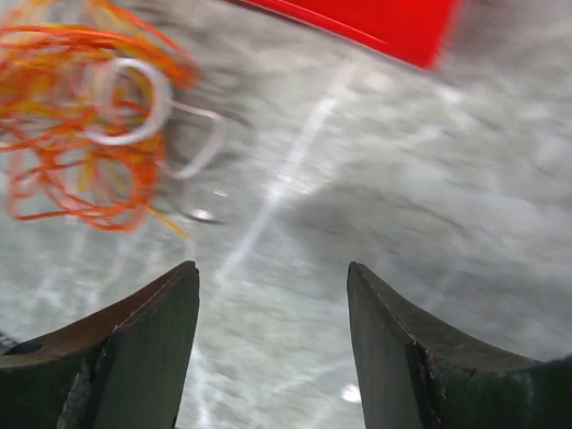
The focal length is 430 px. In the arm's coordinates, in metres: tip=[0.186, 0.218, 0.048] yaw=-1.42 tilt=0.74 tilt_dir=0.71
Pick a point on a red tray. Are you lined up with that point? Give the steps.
Red tray: at (387, 3)
Going straight down, the gripper lands at: (314, 240)
Error right in the image ≈ 0.036 m
Error up in the image ≈ 0.080 m
Image right, in the arm's axes = (cos(yaw), sin(yaw)) = (cos(-1.42), sin(-1.42)) = (0.150, -0.989)
Image up, in the arm's axes = (-sin(yaw), cos(yaw)) = (0.989, 0.150)
Move = error right · image right + error up · image up = 0.036 · (0.150, -0.989) + 0.080 · (0.989, 0.150) = (0.085, -0.024) m
Target = tip + move = (0.186, 0.218) + (0.085, -0.024) = (0.271, 0.194) m
Length of the move = √(0.085² + (-0.024)²) = 0.088 m
Lined up (within 0.02 m)? 0.088 ≥ 0.02, so no
